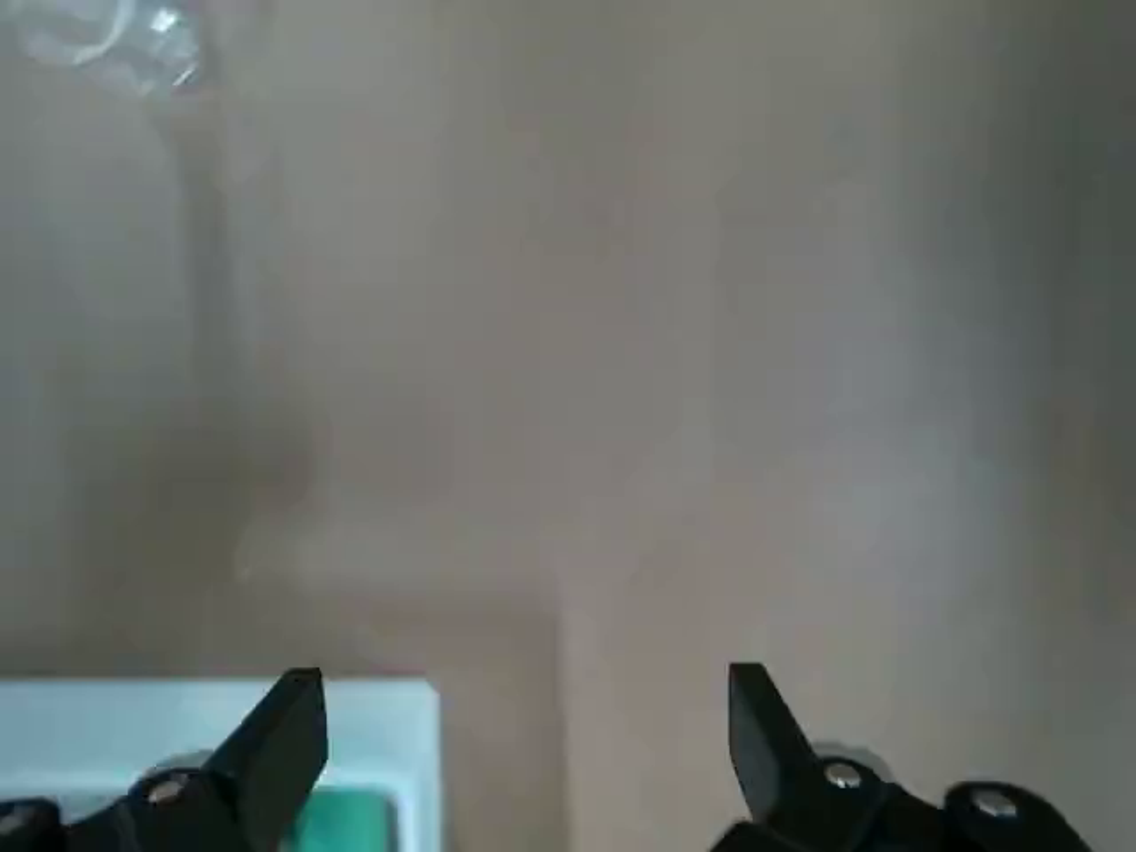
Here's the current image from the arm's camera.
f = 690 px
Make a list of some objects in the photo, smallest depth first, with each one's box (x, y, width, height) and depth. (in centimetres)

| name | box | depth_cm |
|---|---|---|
| clear plastic bottle | [7, 0, 208, 98] | 32.1 |
| white plastic tray | [0, 680, 442, 172] | 34.7 |

